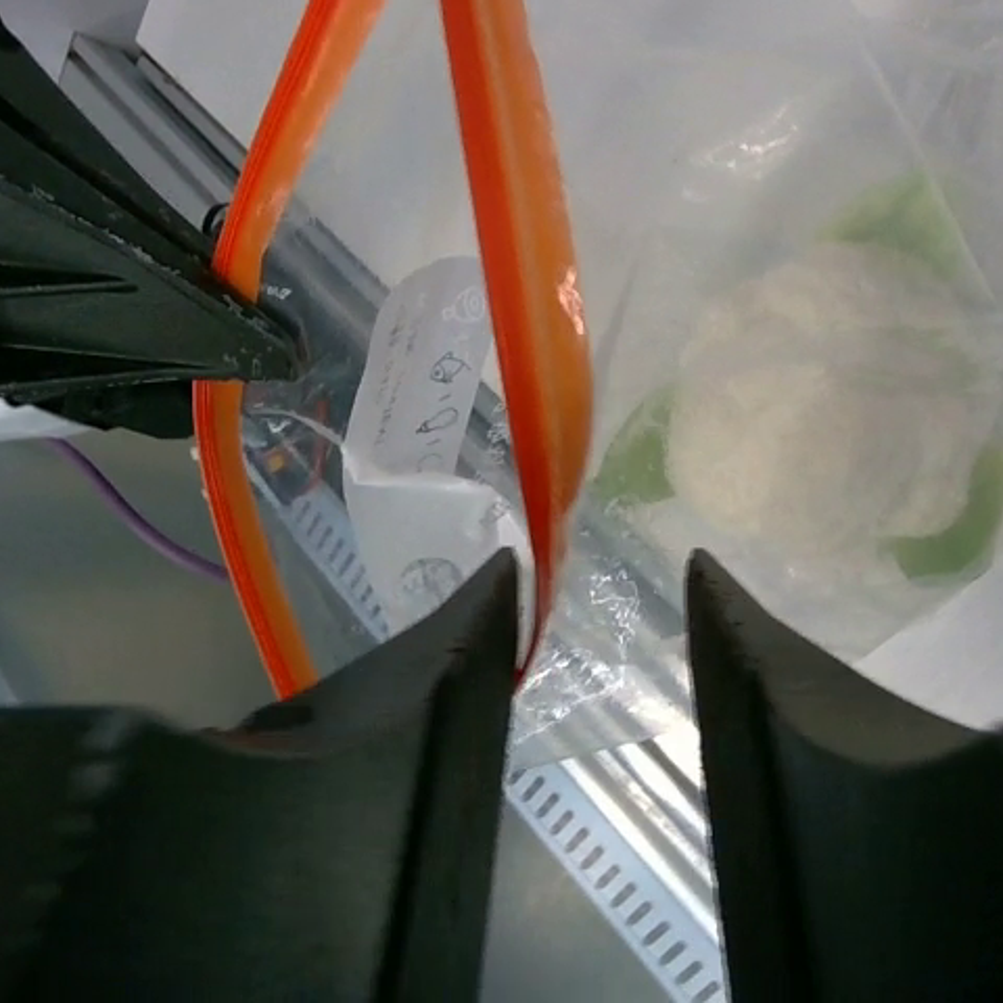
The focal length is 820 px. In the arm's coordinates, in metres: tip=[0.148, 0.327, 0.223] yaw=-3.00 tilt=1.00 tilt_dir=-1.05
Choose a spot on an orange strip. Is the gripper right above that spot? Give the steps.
Orange strip: at (251, 573)
Spot straight below the gripper: (849, 552)
Error right in the image ~ -0.114 m
Error up in the image ~ 0.000 m
Image right, in the arm's axes = (cos(yaw), sin(yaw)) = (cos(-3.00), sin(-3.00)) = (-0.990, -0.141)
Image up, in the arm's axes = (-sin(yaw), cos(yaw)) = (0.141, -0.990)
Move = error right * image right + error up * image up = -0.114 * (-0.990, -0.141) + 0.000 * (0.141, -0.990) = (0.113, 0.016) m
Goal = tip + move = (0.148, 0.327) + (0.113, 0.016) = (0.261, 0.343) m
Length of the move = sqrt(0.113**2 + 0.016**2) = 0.114 m
Lined up (within 0.02 m)? 0.114 >= 0.02, so no
